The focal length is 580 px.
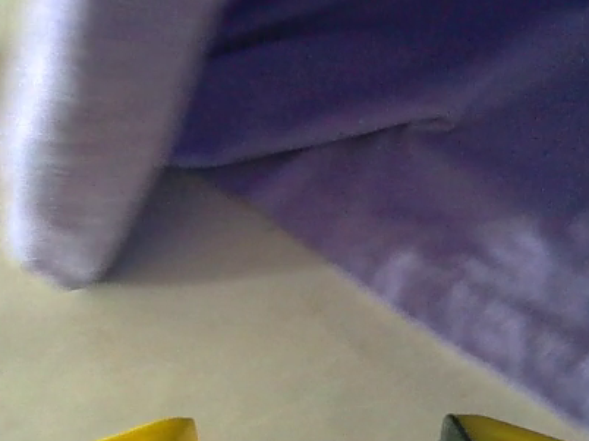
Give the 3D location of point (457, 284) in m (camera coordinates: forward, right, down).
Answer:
(0.163, 0.047, 0.018)

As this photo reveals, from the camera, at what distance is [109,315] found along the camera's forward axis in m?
0.196

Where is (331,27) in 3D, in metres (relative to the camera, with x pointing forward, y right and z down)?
(0.208, 0.014, -0.070)

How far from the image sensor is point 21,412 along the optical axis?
188mm

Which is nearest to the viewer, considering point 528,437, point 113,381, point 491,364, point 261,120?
point 528,437

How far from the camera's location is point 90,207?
0.509ft

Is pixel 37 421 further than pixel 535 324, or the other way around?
pixel 37 421

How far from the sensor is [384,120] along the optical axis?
0.191 m

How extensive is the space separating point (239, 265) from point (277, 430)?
5.5 cm

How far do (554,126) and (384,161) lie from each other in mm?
54

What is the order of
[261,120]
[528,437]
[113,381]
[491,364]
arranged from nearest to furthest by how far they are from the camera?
[528,437], [491,364], [113,381], [261,120]

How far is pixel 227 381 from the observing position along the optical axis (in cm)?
17.1

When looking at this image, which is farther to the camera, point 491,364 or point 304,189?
point 304,189

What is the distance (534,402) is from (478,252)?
0.143 feet

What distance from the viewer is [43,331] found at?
0.201 m

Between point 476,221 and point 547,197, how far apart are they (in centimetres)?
2.2

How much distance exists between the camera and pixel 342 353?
0.164 m

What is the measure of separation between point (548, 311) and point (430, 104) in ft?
0.252

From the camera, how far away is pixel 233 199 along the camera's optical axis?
0.204 m

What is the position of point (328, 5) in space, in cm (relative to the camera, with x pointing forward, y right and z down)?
(20.7, 1.2, -7.7)

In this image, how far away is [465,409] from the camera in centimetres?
14.7
